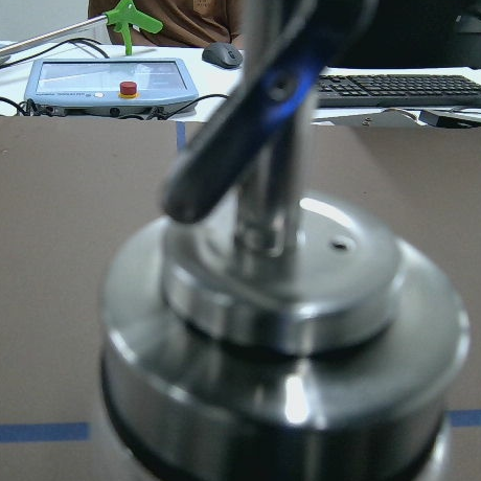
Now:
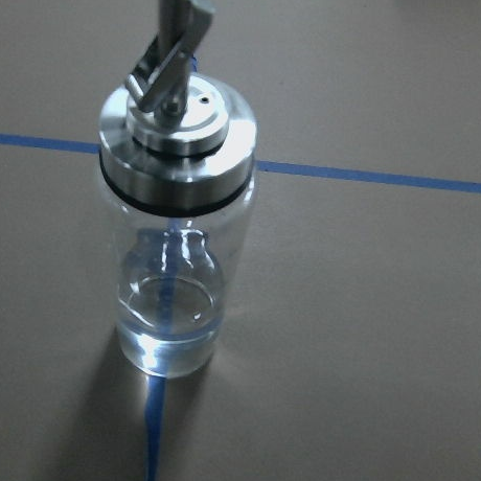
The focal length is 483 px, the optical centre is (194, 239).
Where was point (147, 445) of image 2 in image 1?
out of view
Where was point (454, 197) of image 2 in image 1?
out of view
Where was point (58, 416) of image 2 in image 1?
out of view
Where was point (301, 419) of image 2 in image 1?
out of view
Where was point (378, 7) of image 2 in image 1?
[397, 194]
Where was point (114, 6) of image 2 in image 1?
[103, 231]
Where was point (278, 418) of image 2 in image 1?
out of view
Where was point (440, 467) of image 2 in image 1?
out of view
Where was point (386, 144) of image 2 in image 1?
out of view
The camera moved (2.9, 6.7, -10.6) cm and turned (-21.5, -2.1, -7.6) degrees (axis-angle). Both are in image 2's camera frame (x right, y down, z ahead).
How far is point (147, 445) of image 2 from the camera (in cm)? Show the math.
Same point in image 1: out of view, so can't triangulate
Depth ≈ 27.1 cm
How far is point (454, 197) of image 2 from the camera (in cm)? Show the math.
Same point in image 1: out of view, so can't triangulate
Depth ≈ 39.4 cm
